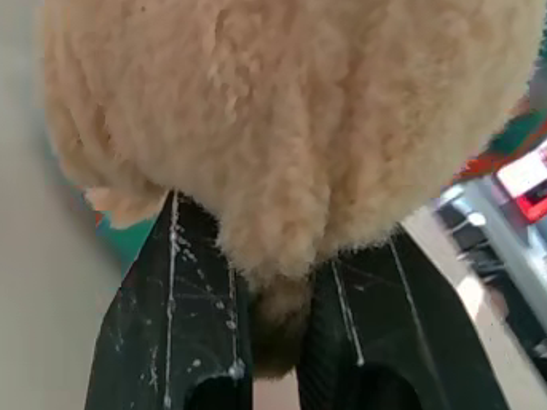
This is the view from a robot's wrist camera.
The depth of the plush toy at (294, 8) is 0.06 meters.
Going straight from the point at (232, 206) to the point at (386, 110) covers 0.02 meters.
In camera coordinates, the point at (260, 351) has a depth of 0.07 meters.
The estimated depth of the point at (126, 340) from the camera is 0.06 meters.
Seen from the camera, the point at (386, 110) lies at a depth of 0.06 meters.
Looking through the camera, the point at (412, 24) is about 0.06 meters away.
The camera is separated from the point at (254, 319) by 0.07 meters.
